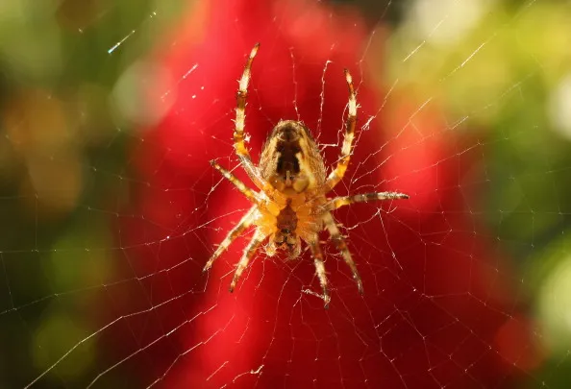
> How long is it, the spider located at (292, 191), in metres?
0.026 m
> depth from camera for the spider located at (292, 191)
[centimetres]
8.3 cm
